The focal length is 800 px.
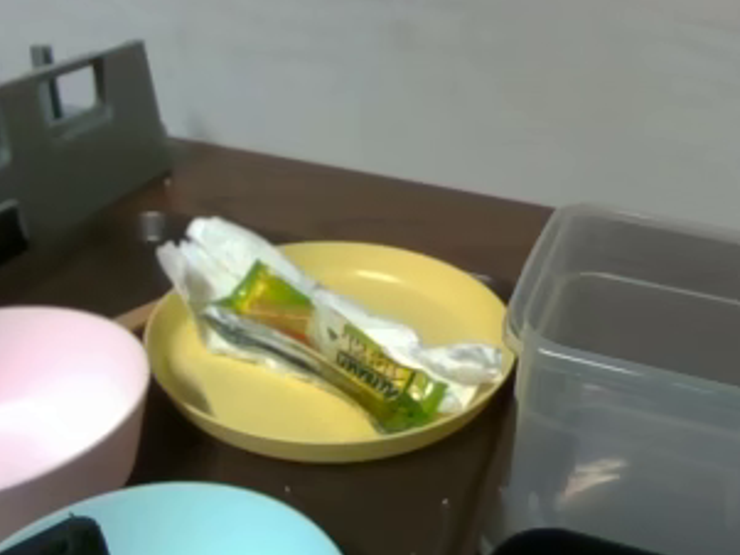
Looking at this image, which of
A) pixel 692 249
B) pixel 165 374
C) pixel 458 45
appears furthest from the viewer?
pixel 458 45

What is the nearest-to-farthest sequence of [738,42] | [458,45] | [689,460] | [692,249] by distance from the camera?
[689,460]
[692,249]
[738,42]
[458,45]

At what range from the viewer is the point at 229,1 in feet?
2.10

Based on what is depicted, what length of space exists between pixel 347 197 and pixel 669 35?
259 mm

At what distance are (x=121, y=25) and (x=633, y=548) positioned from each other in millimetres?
587

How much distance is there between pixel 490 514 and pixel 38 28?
0.59m

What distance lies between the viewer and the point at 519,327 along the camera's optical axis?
272mm

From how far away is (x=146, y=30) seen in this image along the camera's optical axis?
2.216 feet

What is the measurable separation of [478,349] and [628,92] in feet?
0.86

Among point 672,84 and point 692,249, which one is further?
point 672,84

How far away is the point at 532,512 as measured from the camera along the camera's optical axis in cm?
29.9

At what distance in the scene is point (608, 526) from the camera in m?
0.29

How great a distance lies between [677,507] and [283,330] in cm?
21.1

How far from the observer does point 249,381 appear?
0.41 m

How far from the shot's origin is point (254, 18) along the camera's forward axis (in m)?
0.64

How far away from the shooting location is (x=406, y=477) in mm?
350

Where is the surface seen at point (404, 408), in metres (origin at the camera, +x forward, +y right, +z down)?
(0.370, 0.017, 0.061)

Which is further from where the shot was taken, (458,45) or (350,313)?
(458,45)

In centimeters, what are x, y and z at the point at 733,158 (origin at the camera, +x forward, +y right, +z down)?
(53.9, 25.9, -8.6)

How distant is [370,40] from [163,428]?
0.35 meters

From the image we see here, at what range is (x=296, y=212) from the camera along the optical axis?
589 millimetres

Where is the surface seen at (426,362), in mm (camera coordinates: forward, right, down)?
(390, 29, 42)

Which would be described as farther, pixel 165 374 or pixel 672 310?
pixel 165 374
